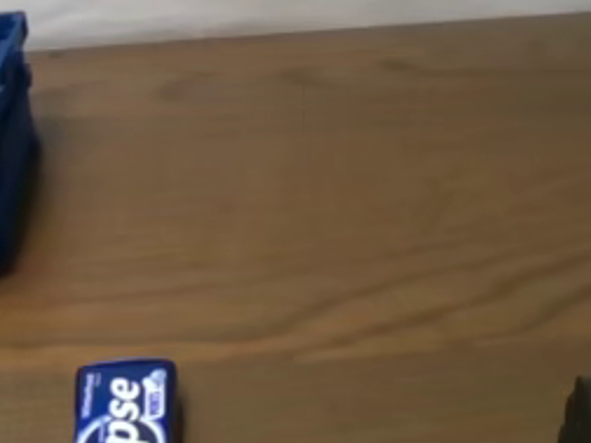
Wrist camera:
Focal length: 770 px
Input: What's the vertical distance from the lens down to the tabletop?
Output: 0.248m
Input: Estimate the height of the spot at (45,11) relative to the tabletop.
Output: 0.036m
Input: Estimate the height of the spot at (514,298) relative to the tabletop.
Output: 0.000m
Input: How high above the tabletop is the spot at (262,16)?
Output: 0.017m
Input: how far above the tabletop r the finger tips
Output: 0.171m
